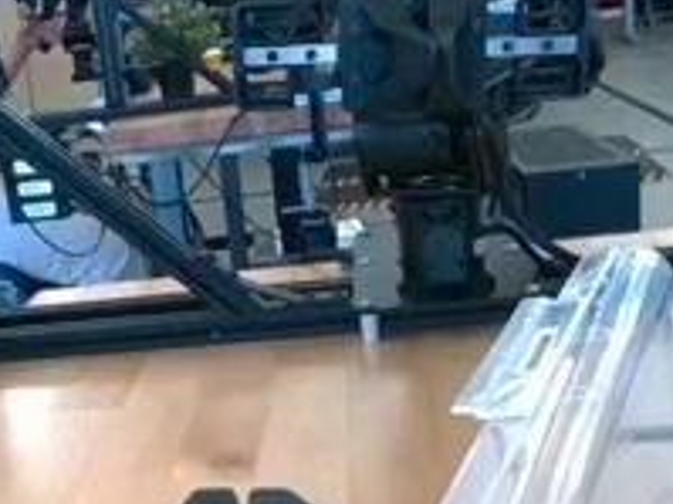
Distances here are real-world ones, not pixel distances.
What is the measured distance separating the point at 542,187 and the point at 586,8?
6.073ft

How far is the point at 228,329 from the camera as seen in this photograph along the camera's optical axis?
79.1 centimetres

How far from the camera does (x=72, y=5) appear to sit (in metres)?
2.723

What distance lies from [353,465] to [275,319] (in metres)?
0.230

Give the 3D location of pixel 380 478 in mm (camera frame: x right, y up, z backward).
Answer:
(21, -115, -558)

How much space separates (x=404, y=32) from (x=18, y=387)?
358mm

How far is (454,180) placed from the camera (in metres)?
0.753

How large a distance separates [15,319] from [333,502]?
1.318ft

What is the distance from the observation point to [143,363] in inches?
29.84

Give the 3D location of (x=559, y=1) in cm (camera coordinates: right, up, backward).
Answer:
(11.6, 13.4, -63.8)

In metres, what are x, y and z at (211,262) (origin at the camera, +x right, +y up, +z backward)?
(-0.093, -0.008, -0.798)

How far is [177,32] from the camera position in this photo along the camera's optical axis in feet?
7.261

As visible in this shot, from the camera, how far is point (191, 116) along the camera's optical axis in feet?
6.894

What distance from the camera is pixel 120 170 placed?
6.952 feet

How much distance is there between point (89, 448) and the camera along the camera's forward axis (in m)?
0.620

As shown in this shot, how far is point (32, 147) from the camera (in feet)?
2.528
